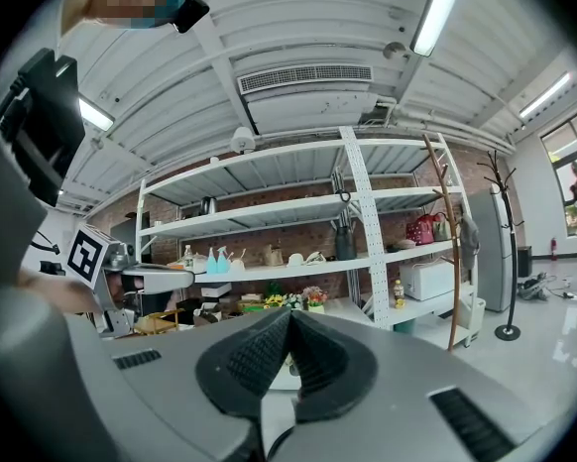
Operator: I'm trying to figure out if pixel (223, 264) or pixel (355, 257) is closer to the camera. Which?
Robot: Pixel (355, 257)
Operator: Is the separation between pixel (377, 148) and the camera under 0.5 meters? Answer yes or no.
Robot: No
Operator: What's the z-distance of pixel (386, 202) from the camera, in m?
Robot: 1.159 meters
Operator: Find the distance between pixel (271, 153) and the camera. (in m)
Robot: 0.992 meters
Operator: Which has the larger depth value, pixel (168, 241) or pixel (264, 166)?
Robot: Pixel (168, 241)
Operator: Estimate the true distance between pixel (223, 264) and pixel (377, 148). (in m)
Robot: 1.498 meters
